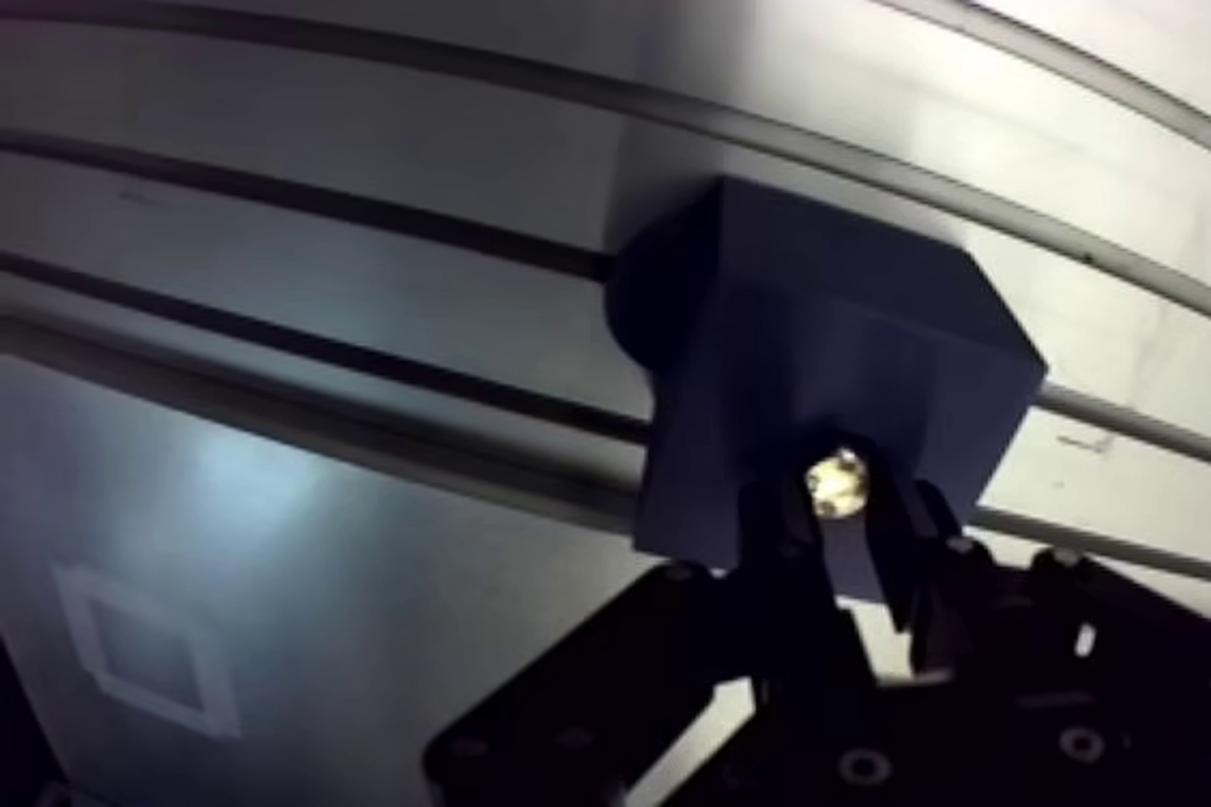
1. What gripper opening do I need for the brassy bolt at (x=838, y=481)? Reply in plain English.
Maybe 0.014 m.
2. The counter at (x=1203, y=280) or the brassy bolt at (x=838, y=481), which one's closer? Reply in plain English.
The brassy bolt is closest.
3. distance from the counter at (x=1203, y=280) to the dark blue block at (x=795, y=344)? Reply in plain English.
It comes to 0.157 m.
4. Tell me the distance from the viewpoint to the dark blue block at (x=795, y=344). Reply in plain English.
0.165 m or so.
